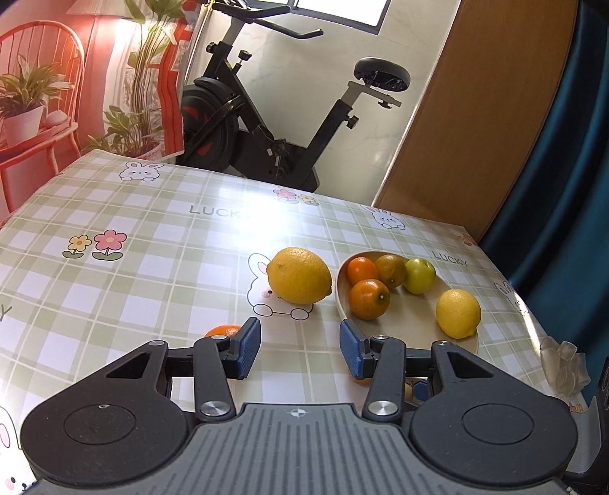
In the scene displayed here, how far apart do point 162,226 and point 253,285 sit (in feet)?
0.45

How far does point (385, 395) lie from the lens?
6.4cm

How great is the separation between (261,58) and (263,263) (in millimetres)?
1252

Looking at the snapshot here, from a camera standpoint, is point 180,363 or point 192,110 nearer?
point 180,363

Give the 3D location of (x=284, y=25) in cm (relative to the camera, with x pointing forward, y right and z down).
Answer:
(100.1, -8.0, -107.0)

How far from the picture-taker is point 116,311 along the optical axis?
0.21 meters

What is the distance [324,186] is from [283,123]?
37.2 cm

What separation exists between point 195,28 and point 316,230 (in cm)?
103.6

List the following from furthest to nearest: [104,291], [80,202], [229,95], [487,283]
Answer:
1. [229,95]
2. [487,283]
3. [80,202]
4. [104,291]

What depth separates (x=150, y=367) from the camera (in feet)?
0.24

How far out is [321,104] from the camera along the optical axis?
119.4 centimetres

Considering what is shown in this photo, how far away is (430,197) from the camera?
2.146 ft

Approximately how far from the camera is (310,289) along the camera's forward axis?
0.845 feet

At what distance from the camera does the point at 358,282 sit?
0.929 feet

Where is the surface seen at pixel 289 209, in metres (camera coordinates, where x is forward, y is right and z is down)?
(0.430, -0.019, -0.069)

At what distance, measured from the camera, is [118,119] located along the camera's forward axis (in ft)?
2.41

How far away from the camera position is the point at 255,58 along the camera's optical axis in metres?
1.12

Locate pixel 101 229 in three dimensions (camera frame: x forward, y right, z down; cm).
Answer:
(27.2, -23.5, -3.0)

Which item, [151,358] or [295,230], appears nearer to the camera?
[151,358]

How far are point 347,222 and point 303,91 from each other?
3.338 ft

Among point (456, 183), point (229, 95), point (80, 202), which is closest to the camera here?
point (80, 202)

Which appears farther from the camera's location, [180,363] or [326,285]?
[326,285]

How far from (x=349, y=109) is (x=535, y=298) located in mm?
812
